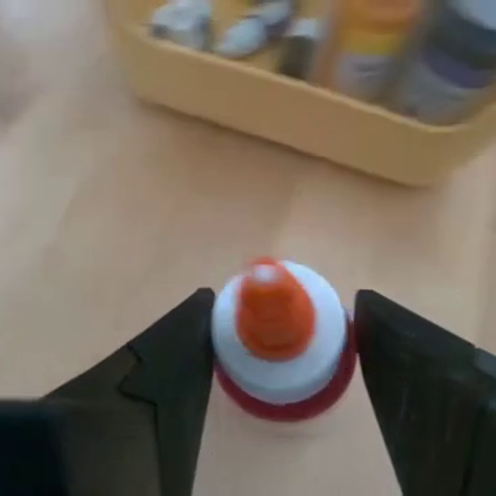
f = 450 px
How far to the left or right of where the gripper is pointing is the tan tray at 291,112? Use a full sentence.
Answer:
The lateral move that lines the hand up with the tan tray at 291,112 is 1.0 cm to the right.
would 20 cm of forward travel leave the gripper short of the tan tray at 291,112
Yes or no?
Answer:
no
